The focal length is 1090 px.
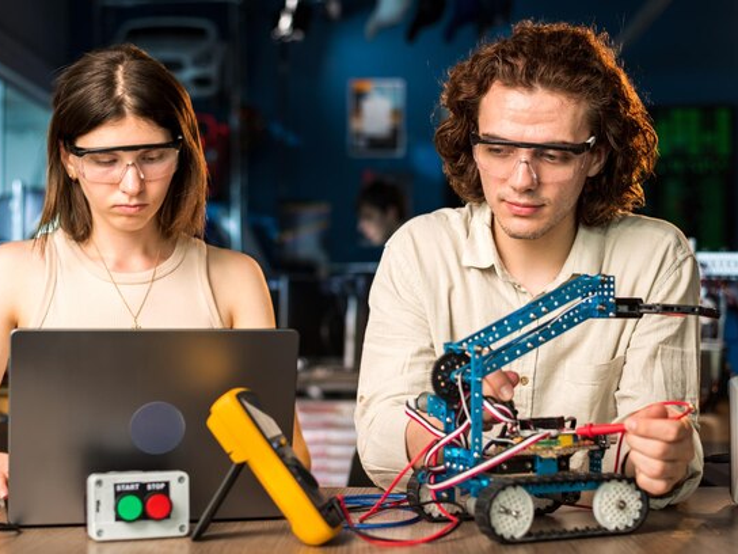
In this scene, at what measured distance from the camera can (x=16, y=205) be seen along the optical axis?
507cm

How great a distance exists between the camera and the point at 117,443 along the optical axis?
4.35 feet

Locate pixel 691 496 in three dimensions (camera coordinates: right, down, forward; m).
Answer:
(0.48, 0.33, 1.62)

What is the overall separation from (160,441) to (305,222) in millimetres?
5465

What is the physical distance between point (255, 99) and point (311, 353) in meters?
2.58

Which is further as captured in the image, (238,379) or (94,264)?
(94,264)

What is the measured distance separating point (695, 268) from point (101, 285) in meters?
1.06

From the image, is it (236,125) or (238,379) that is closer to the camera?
(238,379)

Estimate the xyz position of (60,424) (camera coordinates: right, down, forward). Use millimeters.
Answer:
(-374, 178, 1318)

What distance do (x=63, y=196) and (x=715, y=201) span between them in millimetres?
5299

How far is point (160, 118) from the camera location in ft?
6.15

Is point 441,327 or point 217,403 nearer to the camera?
point 217,403

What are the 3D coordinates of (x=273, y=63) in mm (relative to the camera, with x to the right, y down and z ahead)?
(-604, -1350, 6869)

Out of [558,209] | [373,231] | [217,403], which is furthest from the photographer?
[373,231]

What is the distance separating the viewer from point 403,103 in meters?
6.80

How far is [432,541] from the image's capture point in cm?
132

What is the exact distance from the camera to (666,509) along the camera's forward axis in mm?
1519

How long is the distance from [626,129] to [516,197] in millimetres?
372

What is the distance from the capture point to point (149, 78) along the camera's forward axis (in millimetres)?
1887

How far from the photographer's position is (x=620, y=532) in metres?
1.34

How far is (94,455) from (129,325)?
70 cm

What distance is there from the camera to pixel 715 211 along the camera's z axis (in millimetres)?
6560

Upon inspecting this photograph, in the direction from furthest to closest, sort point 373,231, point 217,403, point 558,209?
point 373,231
point 558,209
point 217,403
